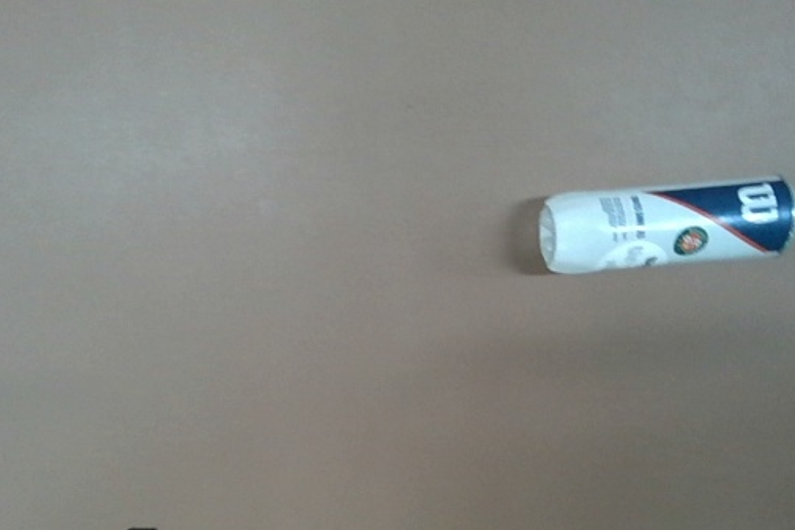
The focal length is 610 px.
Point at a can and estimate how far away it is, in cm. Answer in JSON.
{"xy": [743, 220], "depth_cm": 53.2}
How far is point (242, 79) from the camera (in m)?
0.574
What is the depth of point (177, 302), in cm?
62.7
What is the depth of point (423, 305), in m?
0.627
